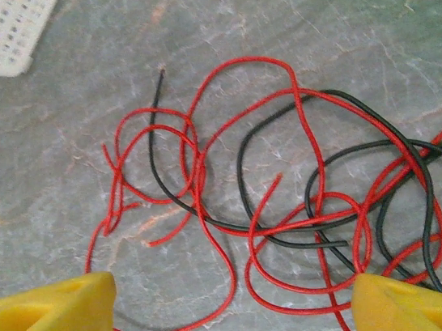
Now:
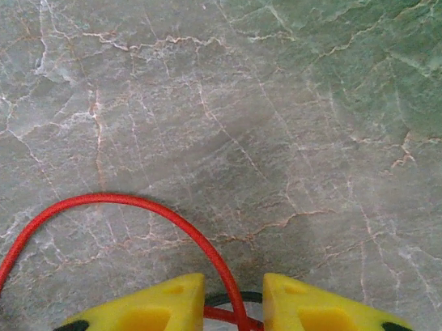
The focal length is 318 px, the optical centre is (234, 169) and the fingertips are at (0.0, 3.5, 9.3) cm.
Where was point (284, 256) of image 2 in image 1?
[336, 75]
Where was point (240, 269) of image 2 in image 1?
[311, 86]
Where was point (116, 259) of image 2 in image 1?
[249, 90]
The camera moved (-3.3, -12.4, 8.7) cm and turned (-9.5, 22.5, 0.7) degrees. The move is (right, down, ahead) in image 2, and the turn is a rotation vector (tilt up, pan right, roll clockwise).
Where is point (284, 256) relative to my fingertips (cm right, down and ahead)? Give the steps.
Match in image 1: (336, 75)
Lens distortion: small
With the camera's turn undone = (336, 75) rotated by (9.5, -22.5, -0.7) degrees = (208, 19)
Parallax in y = 19 - 256 = -237 px
Pixels from centre = 19 - 169 = -150 px
Depth = (focal length * move down - pixels from centre * move ahead) / parallax = (318 * (-12.4) - (-150) * 8.7) / (-237) = (-3943.2 - (-1305)) / (-237) = -2638.2 / (-237) = 11.1 cm
Right of the camera = (x - centre x) * depth / focal length = (284 - 234) * 11.1 / 318 = 1.7 cm
Down from the camera = (y - centre y) * depth / focal length = (256 - 169) * 11.1 / 318 = 3.0 cm
From the fingertips = (right, down, depth) - fingertips = (1.7, 3.0, 11.1) - (0.0, 3.5, 9.3) = (1.7, -0.5, 1.8) cm
Between the fingers? no
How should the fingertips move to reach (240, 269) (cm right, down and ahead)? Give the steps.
Match in image 1: (311, 86)
Lens distortion: small
With the camera's turn undone = (311, 86) rotated by (9.5, -22.5, -0.7) degrees = (183, 28)
Parallax in y = 28 - 269 = -241 px
Pixels from centre = 28 - 169 = -141 px
Depth = (focal length * move down - pixels from centre * move ahead) / parallax = (318 * (-12.4) - (-141) * 8.7) / (-241) = (-3943.2 - (-1226.7)) / (-241) = -2716.5 / (-241) = 11.3 cm
Right of the camera = (x - centre x) * depth / focal length = (240 - 234) * 11.3 / 318 = 0.2 cm
Down from the camera = (y - centre y) * depth / focal length = (269 - 169) * 11.3 / 318 = 3.6 cm
From the fingertips = (right, down, depth) - fingertips = (0.2, 3.6, 11.3) - (0.0, 3.5, 9.3) = (0.2, 0.1, 2.0) cm
Between the fingers? no
